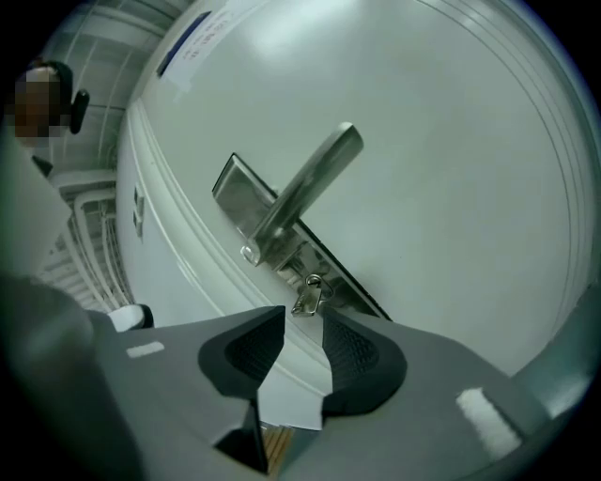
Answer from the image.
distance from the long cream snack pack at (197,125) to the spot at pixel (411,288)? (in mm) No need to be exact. No long cream snack pack visible
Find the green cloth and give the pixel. No green cloth in this image
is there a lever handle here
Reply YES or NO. YES
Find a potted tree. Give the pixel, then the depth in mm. Potted tree not visible
